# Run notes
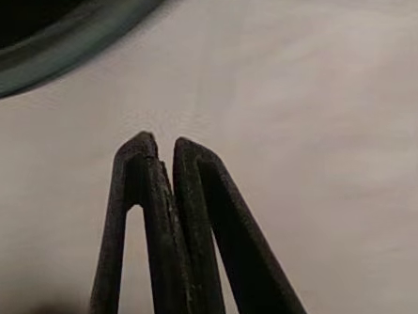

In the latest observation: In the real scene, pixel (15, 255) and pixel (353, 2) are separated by 33.4 cm, point to point.
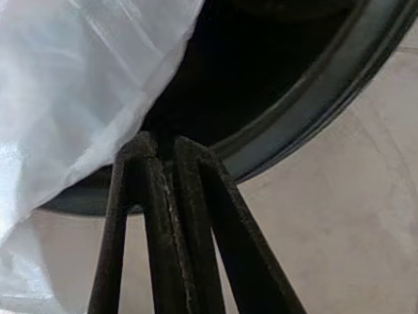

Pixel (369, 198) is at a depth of 44.5 cm.
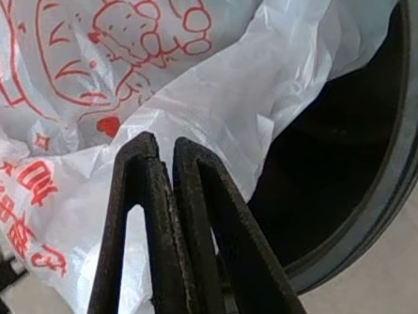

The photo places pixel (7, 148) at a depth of 32.0 cm.
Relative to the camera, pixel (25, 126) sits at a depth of 32.2 cm.
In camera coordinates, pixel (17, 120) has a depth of 32.0 cm.
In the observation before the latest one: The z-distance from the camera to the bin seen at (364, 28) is 15.9 cm.
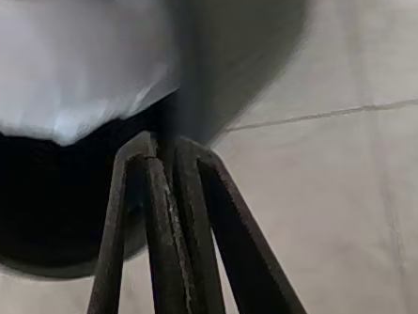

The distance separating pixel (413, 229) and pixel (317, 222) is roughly 7.9 cm.
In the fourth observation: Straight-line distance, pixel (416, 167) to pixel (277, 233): 14.3 cm.
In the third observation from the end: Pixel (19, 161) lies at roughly 19.5 cm from the camera.
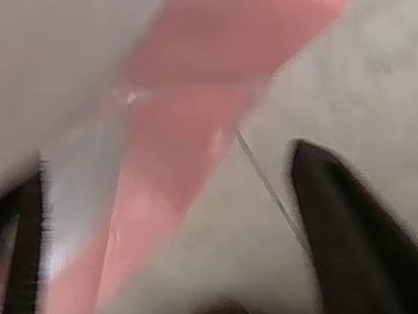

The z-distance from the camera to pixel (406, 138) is 47.0 cm.
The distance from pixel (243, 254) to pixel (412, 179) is 14.4 cm.
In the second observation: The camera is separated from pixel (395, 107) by 41.7 cm.
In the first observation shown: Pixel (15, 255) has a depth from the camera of 51.1 cm.
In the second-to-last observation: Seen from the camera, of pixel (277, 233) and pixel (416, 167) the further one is pixel (277, 233).
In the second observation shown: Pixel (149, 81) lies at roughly 21.6 cm from the camera.
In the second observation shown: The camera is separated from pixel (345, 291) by 47.7 cm.
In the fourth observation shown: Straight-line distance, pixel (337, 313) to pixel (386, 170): 15.7 cm.
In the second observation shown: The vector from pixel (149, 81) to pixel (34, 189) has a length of 5.6 cm.
